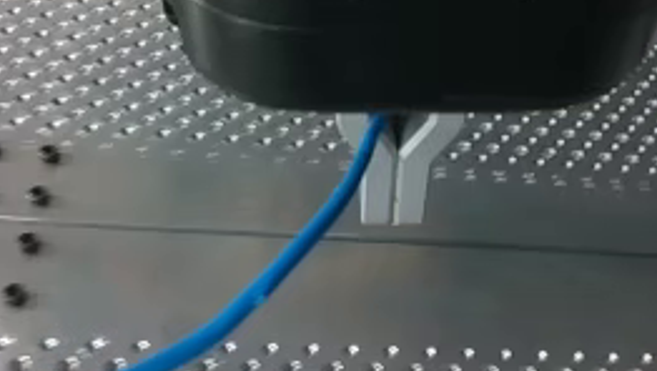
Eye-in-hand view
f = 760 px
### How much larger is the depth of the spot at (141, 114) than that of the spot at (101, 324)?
The depth gap between the spot at (101, 324) and the farther spot at (141, 114) is 9.6 cm.

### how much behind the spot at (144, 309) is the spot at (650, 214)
Compared with the spot at (144, 309), the spot at (650, 214) is farther from the lens by 11.3 cm.

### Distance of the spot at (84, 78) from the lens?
The distance from the camera to the spot at (84, 78) is 46.4 cm.

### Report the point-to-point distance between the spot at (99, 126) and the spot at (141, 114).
Straight-line distance, the spot at (99, 126) to the spot at (141, 114): 2.6 cm.

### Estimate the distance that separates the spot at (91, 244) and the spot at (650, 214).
distance from the spot at (91, 244) to the spot at (650, 214) is roughly 33.6 cm

